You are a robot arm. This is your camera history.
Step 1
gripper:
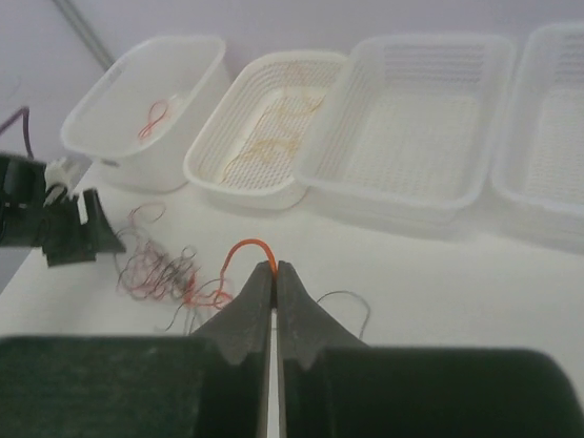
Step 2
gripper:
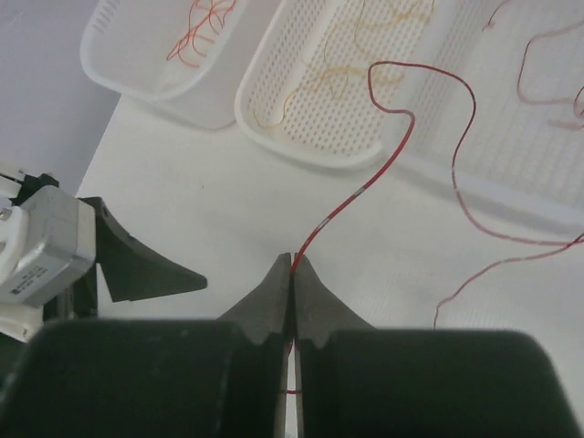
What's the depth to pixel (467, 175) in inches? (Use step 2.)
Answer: 14.0 inches
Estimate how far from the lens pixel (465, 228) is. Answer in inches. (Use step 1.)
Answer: 23.8 inches
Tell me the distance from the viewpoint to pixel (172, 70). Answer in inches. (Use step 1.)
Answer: 37.7 inches
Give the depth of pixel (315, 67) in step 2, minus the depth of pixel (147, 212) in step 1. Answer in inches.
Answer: -9.3 inches
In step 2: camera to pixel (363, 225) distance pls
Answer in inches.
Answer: 19.3 inches
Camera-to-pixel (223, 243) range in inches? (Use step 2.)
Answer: 22.2 inches
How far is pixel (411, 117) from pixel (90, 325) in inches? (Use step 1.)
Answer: 26.5 inches
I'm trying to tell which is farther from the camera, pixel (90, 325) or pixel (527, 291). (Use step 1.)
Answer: Pixel (90, 325)
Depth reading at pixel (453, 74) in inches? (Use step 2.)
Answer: 18.6 inches
